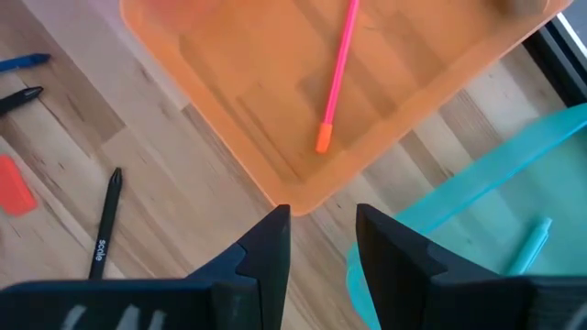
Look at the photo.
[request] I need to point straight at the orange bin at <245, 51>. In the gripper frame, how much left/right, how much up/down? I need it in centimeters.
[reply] Left 5.8 centimeters, up 5.8 centimeters
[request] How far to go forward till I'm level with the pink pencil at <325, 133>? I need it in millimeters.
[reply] 153 millimeters
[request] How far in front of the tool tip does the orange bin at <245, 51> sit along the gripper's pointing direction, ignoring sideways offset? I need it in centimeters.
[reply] 18.0 centimeters
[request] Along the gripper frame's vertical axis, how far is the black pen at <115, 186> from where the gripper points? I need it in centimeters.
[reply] Down 5.1 centimeters
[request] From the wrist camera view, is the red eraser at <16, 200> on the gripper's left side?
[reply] Yes
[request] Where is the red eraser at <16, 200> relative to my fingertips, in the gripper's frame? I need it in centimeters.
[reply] Left 25.7 centimeters, down 6.3 centimeters, forward 13.4 centimeters
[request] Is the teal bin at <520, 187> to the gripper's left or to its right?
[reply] Right
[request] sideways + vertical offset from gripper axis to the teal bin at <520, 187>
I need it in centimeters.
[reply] Right 19.4 centimeters, down 5.9 centimeters
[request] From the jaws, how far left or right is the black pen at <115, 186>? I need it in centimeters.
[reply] Left 17.1 centimeters
